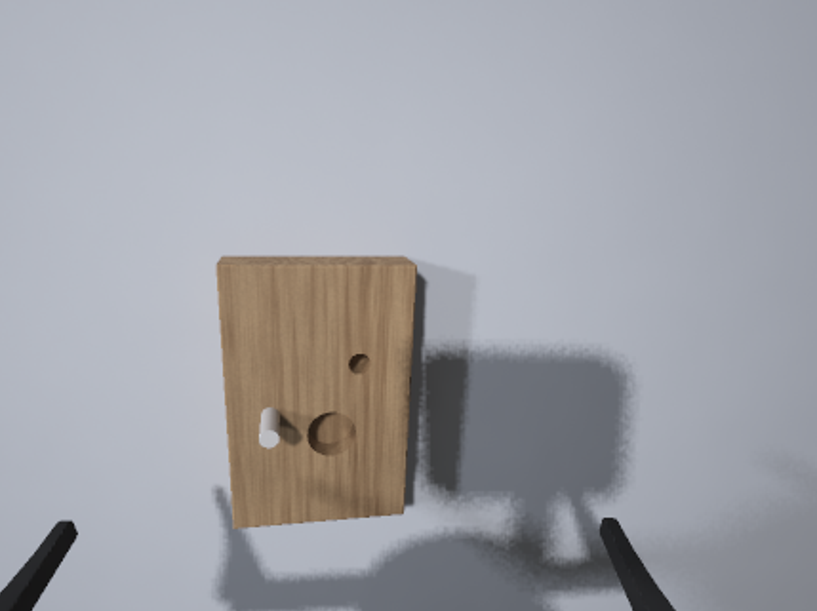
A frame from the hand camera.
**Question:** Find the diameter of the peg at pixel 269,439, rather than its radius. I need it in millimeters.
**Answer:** 5

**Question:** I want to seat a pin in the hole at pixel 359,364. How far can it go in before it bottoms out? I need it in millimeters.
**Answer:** 7

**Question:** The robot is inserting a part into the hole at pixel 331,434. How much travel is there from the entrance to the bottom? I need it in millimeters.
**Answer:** 7

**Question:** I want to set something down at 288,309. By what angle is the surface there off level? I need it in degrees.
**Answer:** 0

